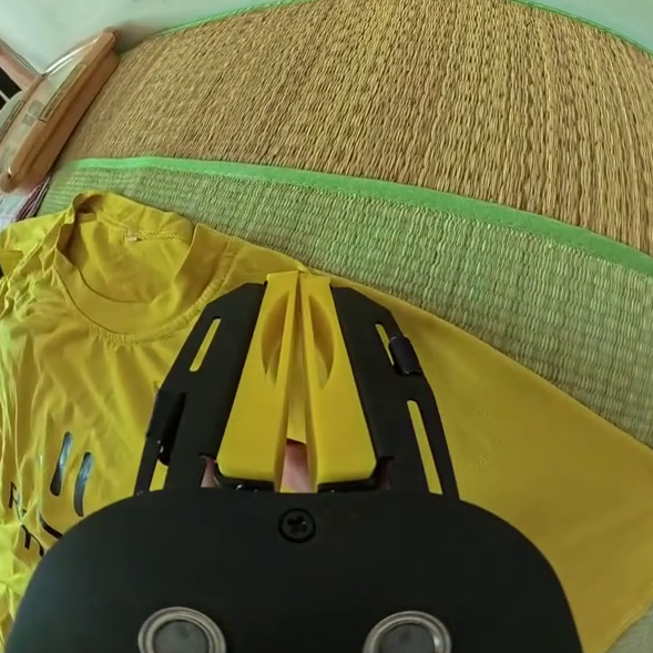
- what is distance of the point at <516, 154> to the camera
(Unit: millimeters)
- around 171 mm
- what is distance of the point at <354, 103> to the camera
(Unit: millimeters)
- around 208 mm
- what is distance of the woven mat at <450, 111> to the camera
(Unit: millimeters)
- around 186 mm
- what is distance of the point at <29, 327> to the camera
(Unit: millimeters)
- around 271 mm
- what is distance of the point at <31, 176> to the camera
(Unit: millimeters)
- around 304 mm
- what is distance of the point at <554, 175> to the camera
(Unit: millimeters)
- around 162 mm
